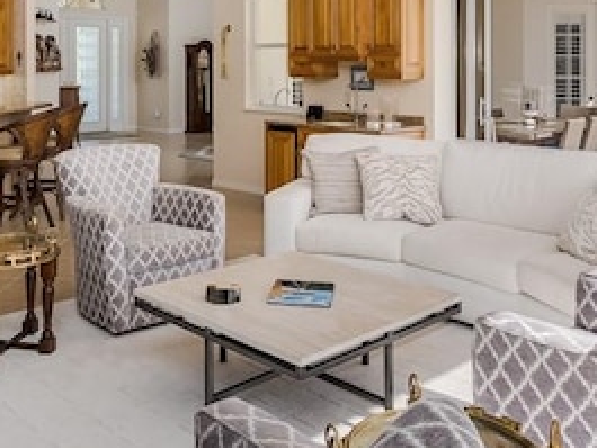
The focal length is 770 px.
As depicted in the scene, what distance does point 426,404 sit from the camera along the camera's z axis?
3.39ft

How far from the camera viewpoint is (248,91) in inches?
305

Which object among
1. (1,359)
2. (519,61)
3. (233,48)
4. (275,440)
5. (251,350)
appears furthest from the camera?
(233,48)

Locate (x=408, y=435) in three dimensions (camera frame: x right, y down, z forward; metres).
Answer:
(0.13, 0.25, 0.96)

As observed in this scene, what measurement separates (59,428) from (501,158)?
2.74 meters

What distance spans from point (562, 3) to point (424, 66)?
112cm

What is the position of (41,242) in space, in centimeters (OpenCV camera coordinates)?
(-120, 8, 353)

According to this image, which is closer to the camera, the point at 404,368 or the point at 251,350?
the point at 251,350

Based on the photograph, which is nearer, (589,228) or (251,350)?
(251,350)

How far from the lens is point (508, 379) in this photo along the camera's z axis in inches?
88.5

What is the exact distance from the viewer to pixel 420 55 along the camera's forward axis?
6.21 m

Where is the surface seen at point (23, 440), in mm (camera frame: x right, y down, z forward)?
(-986, 766, 2779)

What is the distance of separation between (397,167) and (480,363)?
224cm

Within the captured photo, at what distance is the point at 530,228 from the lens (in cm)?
418

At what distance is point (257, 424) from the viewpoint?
157cm

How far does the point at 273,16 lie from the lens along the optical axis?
25.0 feet

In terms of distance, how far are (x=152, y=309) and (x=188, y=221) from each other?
1220 mm

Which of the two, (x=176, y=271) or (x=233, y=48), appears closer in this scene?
(x=176, y=271)

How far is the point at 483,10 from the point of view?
6147 millimetres

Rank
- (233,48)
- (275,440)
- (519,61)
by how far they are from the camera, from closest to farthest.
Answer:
(275,440), (519,61), (233,48)

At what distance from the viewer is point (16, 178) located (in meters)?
6.16

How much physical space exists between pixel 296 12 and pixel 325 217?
292 cm

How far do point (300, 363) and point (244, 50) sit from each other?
559 centimetres
